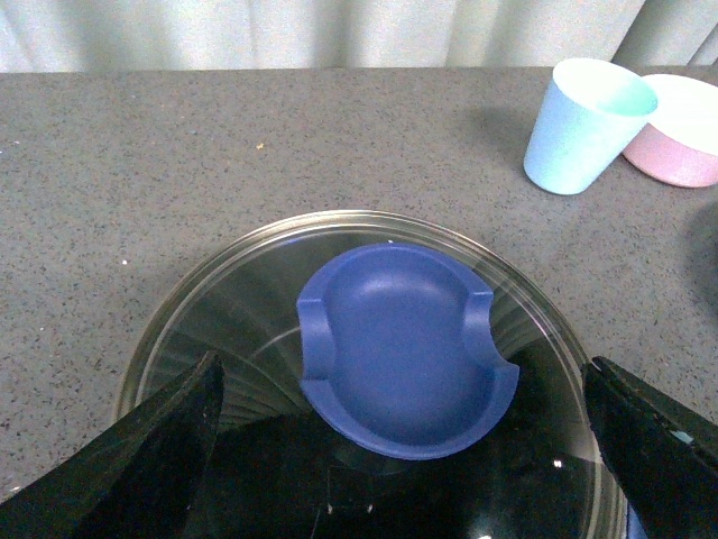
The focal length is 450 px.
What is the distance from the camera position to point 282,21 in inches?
15.90

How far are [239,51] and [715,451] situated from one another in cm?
45.3

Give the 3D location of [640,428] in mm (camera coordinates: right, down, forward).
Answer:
(52, 28, 82)

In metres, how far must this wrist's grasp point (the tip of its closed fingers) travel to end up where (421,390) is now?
0.016

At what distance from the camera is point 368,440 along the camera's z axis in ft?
0.331

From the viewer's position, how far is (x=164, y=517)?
78 millimetres

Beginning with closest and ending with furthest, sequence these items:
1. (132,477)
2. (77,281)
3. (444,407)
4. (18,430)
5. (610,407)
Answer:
(132,477), (610,407), (444,407), (18,430), (77,281)

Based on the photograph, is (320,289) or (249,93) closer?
(320,289)

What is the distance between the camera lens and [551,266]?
12.45 inches

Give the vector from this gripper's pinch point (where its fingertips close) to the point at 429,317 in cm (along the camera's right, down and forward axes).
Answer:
(1.1, -1.0, 2.6)

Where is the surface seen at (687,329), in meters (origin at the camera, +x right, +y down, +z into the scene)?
(0.219, 0.035, 0.295)

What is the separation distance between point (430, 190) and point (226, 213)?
0.156 metres

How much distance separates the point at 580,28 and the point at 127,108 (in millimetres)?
463

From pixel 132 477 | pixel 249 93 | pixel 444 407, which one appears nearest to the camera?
pixel 132 477

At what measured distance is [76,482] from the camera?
6.3cm

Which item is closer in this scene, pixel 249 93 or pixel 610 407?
pixel 610 407

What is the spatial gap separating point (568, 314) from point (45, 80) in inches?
18.46

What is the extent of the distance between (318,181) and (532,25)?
0.318 meters

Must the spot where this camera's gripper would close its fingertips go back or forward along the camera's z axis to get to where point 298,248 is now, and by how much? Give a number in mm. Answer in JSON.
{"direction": "forward", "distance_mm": 94}

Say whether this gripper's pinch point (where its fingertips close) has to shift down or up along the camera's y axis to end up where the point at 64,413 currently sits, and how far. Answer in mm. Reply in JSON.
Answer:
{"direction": "down", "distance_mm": 47}

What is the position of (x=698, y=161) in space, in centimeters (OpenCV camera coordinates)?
(27.5, -9.3, 35.7)

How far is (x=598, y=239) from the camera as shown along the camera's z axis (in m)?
0.338

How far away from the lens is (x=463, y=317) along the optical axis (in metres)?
0.126

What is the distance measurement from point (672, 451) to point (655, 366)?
240mm

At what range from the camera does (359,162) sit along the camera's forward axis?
36.3 cm

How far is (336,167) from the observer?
0.356 meters

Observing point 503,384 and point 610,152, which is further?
point 610,152
